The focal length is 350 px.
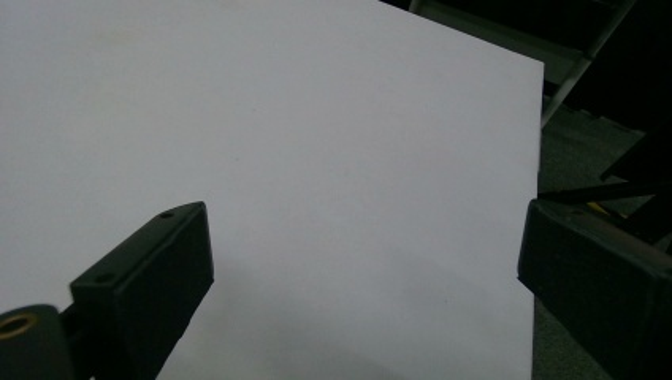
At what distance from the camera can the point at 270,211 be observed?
161mm

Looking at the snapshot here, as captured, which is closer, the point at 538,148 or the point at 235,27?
the point at 538,148

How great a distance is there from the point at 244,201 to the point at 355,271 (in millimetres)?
61

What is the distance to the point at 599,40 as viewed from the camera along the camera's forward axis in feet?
4.80

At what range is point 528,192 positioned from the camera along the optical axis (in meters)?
0.21

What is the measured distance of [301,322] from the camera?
12.8cm

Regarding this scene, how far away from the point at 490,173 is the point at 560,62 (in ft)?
5.64

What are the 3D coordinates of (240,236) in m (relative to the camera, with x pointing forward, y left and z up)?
(0.148, 0.041, -0.020)

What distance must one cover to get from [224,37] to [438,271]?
0.24 meters

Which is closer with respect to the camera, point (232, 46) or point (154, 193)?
point (154, 193)

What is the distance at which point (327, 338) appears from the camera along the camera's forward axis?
126 millimetres

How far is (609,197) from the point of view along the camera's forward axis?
112.1 centimetres

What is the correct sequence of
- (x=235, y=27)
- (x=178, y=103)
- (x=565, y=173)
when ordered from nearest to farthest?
1. (x=178, y=103)
2. (x=235, y=27)
3. (x=565, y=173)

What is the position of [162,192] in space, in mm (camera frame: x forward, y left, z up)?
(156, 78, -1)

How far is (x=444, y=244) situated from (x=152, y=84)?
0.19 m

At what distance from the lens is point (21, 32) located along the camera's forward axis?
0.22m

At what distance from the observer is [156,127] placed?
184 millimetres

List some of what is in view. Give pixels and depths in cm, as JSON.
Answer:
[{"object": "bare white table", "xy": [278, 119], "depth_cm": 21.1}]
